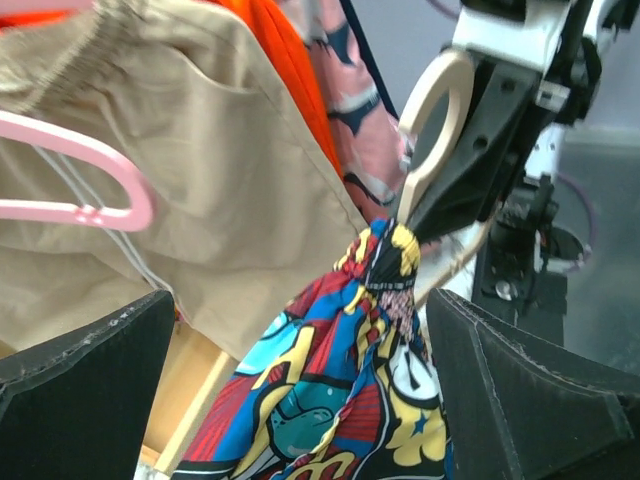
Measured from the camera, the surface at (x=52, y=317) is 64.1 cm away.
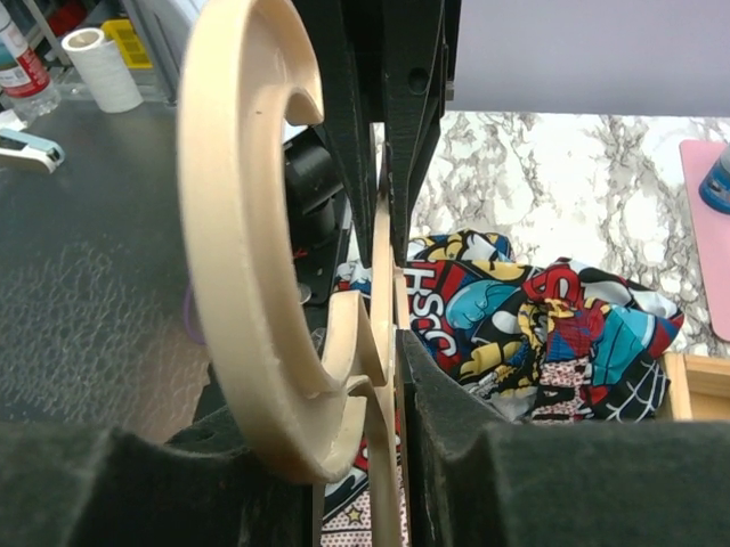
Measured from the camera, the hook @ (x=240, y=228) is 4.8 cm away.
